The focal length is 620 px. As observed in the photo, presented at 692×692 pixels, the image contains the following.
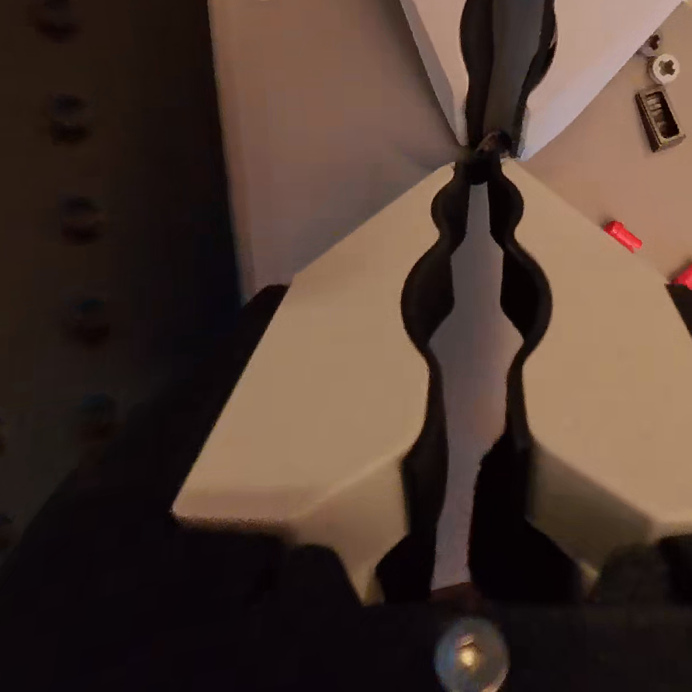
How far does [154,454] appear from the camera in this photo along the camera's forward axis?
3.11 inches

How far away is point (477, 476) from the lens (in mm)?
171

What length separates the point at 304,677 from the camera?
56 mm

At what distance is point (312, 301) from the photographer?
9.4cm

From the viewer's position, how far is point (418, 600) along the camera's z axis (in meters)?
0.180
